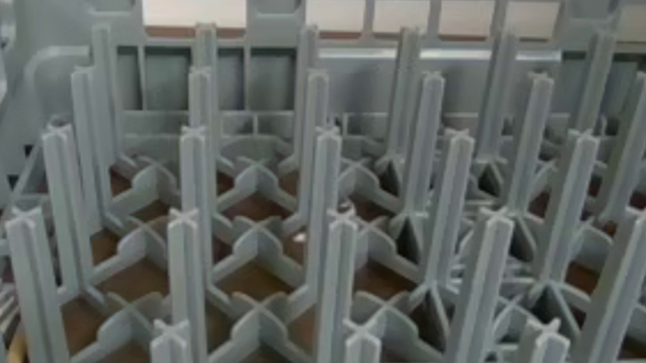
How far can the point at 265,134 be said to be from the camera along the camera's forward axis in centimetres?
45.2

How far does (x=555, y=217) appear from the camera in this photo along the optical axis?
353 millimetres

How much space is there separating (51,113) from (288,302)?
0.195 metres

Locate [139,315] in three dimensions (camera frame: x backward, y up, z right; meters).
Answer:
(-0.321, -0.057, -0.079)

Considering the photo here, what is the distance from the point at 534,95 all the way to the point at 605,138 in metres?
0.115

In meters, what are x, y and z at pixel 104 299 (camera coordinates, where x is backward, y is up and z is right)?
(-0.332, -0.052, -0.097)

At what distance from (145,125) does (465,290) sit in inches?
9.18

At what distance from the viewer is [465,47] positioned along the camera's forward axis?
45.3 centimetres

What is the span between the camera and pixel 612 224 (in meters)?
0.404

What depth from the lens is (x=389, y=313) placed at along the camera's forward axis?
32.6cm

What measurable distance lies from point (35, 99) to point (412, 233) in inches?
8.83

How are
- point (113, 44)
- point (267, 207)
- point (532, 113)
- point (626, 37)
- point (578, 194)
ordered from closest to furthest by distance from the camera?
point (578, 194)
point (532, 113)
point (267, 207)
point (113, 44)
point (626, 37)

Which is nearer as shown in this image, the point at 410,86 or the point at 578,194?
the point at 578,194

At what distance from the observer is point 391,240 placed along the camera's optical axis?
14.82 inches

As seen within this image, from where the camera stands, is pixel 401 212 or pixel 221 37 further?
pixel 221 37

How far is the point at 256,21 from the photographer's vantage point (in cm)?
43.5

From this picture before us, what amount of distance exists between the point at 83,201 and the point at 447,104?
0.223 m

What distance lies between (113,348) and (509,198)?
8.36 inches

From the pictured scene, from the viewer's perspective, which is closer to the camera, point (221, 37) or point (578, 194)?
point (578, 194)

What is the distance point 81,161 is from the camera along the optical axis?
377 millimetres

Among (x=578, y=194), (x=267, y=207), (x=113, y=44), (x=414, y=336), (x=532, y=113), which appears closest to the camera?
(x=414, y=336)

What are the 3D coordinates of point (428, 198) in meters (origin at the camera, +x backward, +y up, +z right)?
(-0.407, -0.008, 0.056)

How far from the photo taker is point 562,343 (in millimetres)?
222
